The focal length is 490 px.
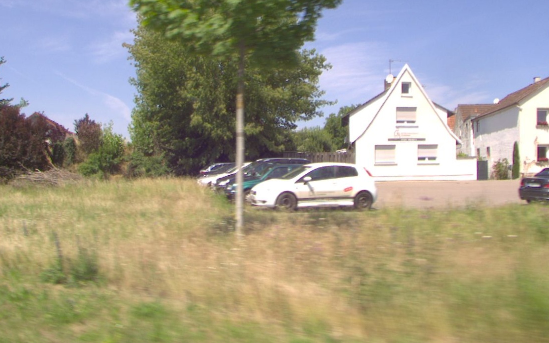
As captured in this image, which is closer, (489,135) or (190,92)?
(190,92)

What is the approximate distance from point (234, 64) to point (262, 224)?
2.65 m

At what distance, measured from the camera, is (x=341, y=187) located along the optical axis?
15251mm

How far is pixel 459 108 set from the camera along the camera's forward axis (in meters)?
57.7

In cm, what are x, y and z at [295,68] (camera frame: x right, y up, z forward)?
(34, 165, 823)

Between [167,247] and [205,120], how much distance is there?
77.8 ft

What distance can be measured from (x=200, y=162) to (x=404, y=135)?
1506 centimetres

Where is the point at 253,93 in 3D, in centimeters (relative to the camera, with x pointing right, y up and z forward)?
(-129, 458, 2978)

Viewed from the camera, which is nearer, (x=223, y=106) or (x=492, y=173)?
(x=223, y=106)

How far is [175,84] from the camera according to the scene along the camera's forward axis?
29.9 m

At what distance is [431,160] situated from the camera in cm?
3741

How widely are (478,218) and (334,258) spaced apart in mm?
3818

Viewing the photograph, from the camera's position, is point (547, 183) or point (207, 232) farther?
point (547, 183)

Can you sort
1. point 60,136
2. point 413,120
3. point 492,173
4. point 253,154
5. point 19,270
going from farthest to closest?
point 492,173 > point 413,120 > point 60,136 > point 253,154 > point 19,270

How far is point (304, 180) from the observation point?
14.9 m

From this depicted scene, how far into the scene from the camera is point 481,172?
4707cm

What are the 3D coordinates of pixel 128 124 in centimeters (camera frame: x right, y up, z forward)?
(-1117, 350, 3686)

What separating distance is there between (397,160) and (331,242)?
31.1 m

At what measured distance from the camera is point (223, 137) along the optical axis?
31.1 metres

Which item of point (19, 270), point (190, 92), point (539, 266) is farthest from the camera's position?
point (190, 92)

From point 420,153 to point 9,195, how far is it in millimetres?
28152

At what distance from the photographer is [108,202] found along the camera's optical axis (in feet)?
48.5

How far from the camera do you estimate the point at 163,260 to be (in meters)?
5.72
